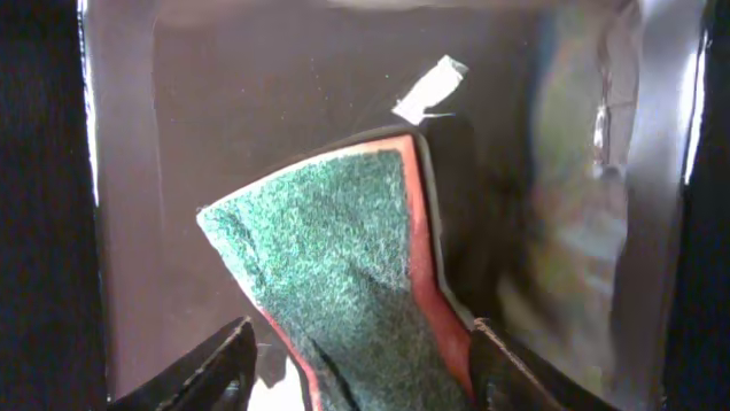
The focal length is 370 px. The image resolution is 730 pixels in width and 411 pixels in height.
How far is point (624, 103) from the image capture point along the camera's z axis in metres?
0.10

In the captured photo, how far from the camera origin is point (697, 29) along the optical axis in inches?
3.54

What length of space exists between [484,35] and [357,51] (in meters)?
0.03

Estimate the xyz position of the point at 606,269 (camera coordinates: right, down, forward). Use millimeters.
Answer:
(65, 17, 100)

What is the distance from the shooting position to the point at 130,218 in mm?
119

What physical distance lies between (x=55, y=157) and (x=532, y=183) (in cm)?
13.8

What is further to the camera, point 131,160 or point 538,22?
point 131,160

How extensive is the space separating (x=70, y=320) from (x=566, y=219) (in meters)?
0.15

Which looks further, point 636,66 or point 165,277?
point 165,277

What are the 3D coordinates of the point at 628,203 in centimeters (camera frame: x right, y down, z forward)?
(6.9, 0.0, 9.7)

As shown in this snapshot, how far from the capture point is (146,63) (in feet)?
0.36

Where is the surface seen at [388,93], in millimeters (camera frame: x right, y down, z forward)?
(6, -31, 103)

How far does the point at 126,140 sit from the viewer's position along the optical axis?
0.379 feet

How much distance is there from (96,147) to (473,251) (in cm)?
12.1

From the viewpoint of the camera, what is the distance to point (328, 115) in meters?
0.11

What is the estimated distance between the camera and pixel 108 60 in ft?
0.37

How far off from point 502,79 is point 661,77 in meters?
0.04

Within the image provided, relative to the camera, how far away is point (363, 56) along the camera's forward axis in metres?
0.10

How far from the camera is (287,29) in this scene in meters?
0.10

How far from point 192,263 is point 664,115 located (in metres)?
0.14
